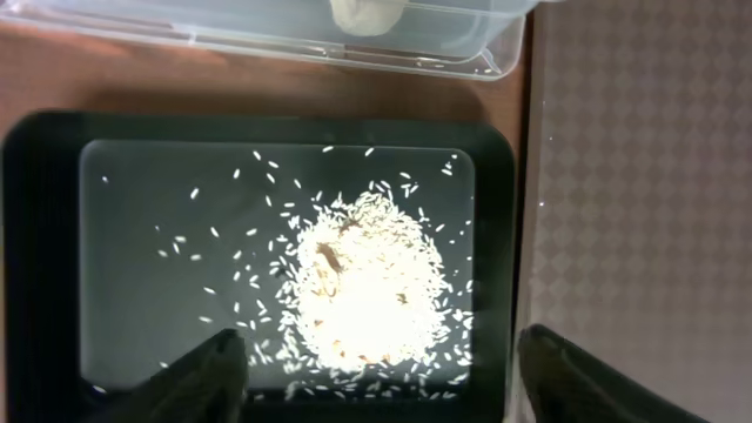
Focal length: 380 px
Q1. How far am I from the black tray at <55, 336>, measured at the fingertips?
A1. 230 mm in a straight line.

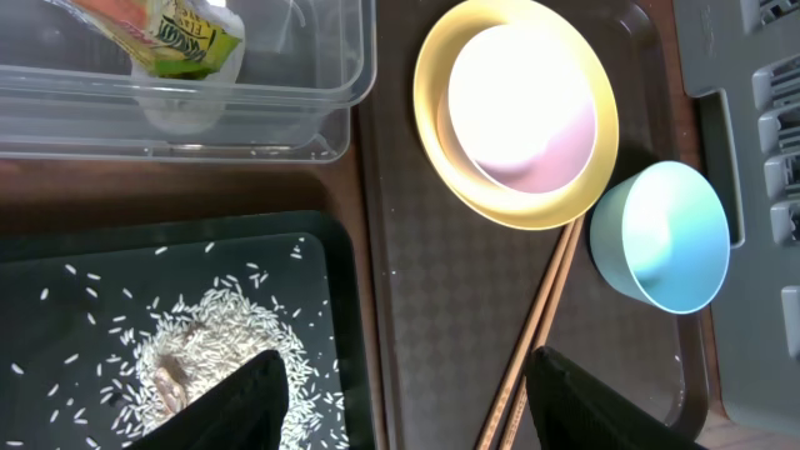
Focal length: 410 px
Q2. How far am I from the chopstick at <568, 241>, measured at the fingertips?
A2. 276 mm in a straight line.

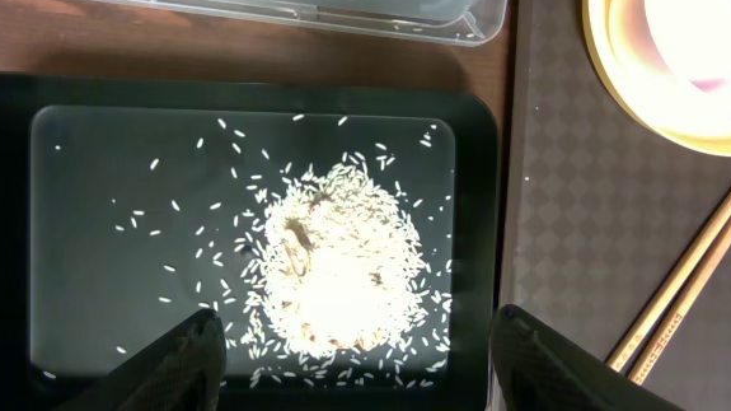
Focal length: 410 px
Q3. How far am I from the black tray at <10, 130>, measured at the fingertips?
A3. 231 mm in a straight line.

